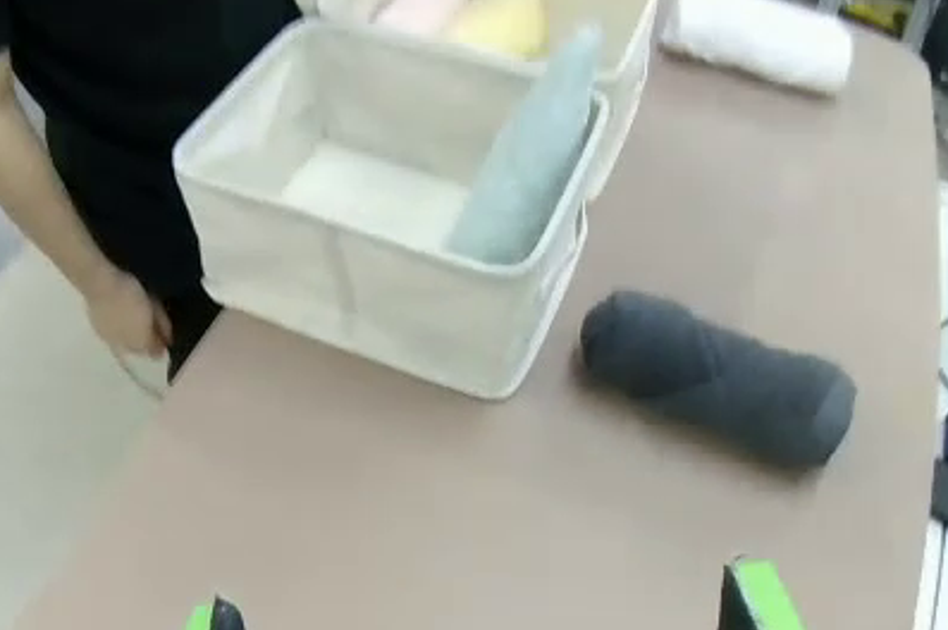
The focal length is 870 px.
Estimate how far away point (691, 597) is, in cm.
56.0
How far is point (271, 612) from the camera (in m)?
0.561
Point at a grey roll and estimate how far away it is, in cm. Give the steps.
Location: (722, 383)
Edge pixels: (694, 431), (732, 330)
Size in the image = √((732 - 694)² + (431 - 330)²) = 108 px
Real size ≈ 7.9 cm
Distance from the camera = focal length · real size / size in the image = 870 · 7.9 / 108 = 63.6 cm
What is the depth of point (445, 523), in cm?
59.7
